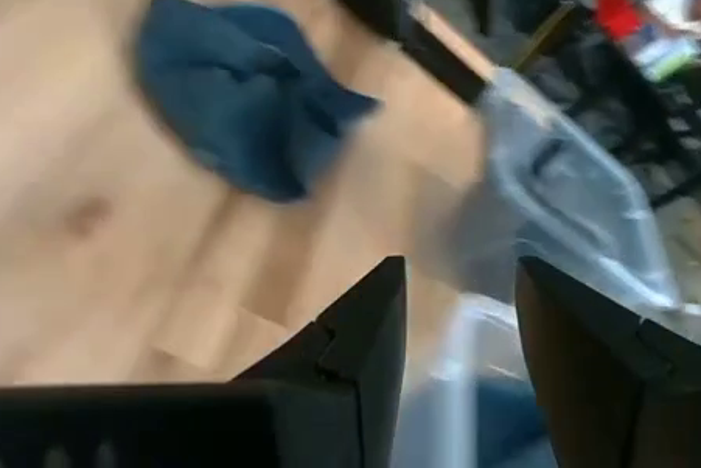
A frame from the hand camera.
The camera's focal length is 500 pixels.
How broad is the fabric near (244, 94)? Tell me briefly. That'd be about 19.0 cm.
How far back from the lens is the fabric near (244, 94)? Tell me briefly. About 41.2 cm.
